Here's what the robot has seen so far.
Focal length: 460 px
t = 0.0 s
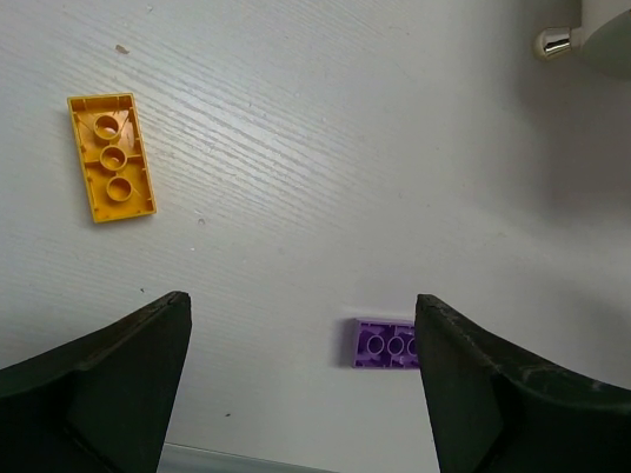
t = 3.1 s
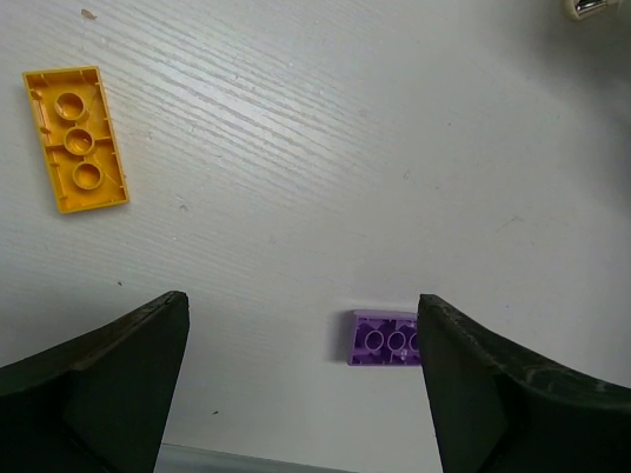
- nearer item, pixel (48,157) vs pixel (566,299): Pixel (48,157).
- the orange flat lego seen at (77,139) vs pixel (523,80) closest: The orange flat lego seen at (77,139).
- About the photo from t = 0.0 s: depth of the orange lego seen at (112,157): 9.7 inches.
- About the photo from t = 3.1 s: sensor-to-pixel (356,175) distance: 11.5 inches.
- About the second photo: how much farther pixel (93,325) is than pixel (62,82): 1.3 inches.
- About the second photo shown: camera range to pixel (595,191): 14.5 inches.
